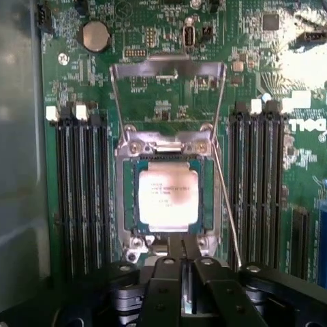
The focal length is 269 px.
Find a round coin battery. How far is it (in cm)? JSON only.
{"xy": [95, 35], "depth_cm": 18.3}
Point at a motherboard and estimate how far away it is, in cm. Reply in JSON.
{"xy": [261, 81], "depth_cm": 18.7}
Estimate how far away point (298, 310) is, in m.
0.086
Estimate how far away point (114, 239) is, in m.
0.201
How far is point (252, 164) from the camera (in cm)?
18.8
